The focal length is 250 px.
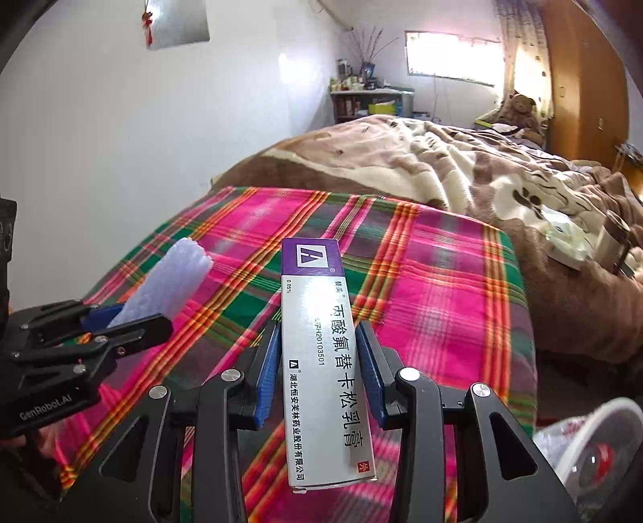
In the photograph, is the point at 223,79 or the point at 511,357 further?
the point at 223,79

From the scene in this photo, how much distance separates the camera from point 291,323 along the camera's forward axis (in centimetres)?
11.1

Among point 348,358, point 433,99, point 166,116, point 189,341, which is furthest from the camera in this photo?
point 433,99

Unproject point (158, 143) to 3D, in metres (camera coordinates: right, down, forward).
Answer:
(-0.772, -0.609, 0.930)

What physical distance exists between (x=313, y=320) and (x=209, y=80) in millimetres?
1499

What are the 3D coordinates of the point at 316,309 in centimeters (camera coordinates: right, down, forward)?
(0.0, 2.0, 11.7)

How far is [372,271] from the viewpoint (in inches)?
9.93

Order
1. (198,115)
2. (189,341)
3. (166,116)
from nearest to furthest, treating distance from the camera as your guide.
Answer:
(189,341) < (166,116) < (198,115)

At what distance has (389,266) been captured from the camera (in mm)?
254

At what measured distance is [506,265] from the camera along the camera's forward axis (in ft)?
0.754

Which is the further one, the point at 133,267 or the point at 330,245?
the point at 133,267

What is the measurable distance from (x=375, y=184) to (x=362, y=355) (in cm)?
51.4

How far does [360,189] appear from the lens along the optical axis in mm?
533

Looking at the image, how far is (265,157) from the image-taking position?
25.89 inches

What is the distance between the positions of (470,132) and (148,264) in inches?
63.46

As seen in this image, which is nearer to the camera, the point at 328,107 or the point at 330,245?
the point at 330,245

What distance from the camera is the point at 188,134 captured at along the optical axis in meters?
1.046

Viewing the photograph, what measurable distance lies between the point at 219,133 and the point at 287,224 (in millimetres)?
1232

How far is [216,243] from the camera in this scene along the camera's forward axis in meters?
0.330

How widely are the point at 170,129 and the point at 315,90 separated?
53.21 inches

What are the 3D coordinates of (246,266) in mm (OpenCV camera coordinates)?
(-81, -1, 283)

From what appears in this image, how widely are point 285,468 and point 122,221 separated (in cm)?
124.2

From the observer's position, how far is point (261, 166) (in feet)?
2.059
